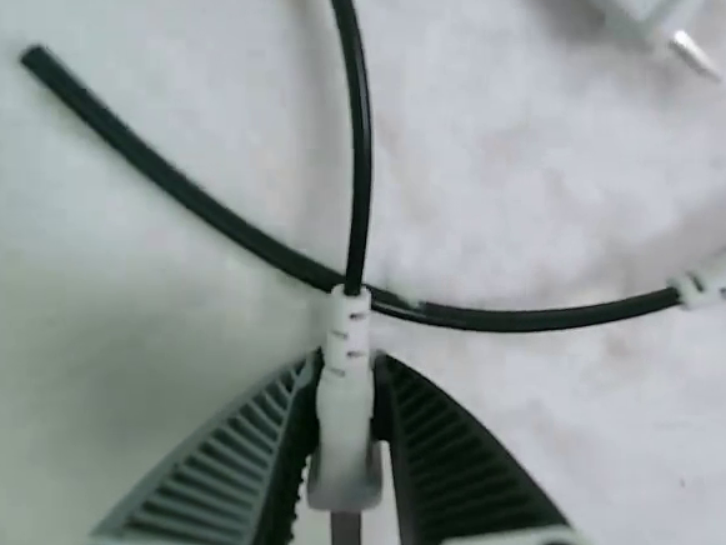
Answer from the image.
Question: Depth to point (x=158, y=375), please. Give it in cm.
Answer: 12.3 centimetres

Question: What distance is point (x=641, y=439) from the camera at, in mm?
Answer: 136 millimetres

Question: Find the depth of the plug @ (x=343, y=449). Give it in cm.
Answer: 11.3 centimetres

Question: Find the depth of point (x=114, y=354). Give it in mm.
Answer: 120 millimetres

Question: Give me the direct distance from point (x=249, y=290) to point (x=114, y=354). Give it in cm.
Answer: 3.3 centimetres

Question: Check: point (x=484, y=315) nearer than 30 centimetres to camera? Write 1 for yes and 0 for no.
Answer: 1

